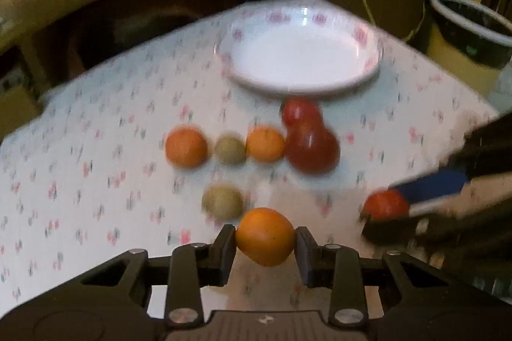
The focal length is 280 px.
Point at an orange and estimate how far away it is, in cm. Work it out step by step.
Position in the image: (265, 236)
Edge pixels: (241, 219), (290, 254)
Span in pixels = sqrt((290 - 241)**2 + (254 - 219)**2) = 60 px
Actual span ~ 3.2 cm
Distance from the camera = focal length * actual span / span in pixels = 280 * 3.2 / 60 = 14.9 cm
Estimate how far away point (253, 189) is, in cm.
20.8
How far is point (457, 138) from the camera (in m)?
0.219
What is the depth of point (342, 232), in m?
0.182
